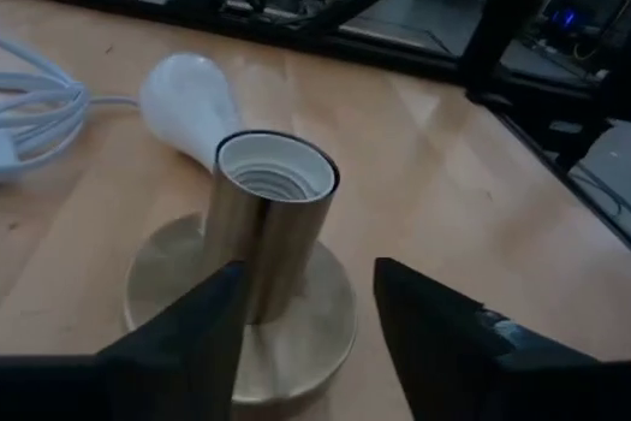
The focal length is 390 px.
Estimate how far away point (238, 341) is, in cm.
9.3
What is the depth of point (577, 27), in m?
4.54
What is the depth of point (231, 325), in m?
0.09
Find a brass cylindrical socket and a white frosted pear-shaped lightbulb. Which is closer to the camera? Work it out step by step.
Brass cylindrical socket: at (277, 176), depth ≈ 13.7 cm
White frosted pear-shaped lightbulb: at (189, 110), depth ≈ 22.5 cm
Depths: 13.7 < 22.5
Closer: brass cylindrical socket
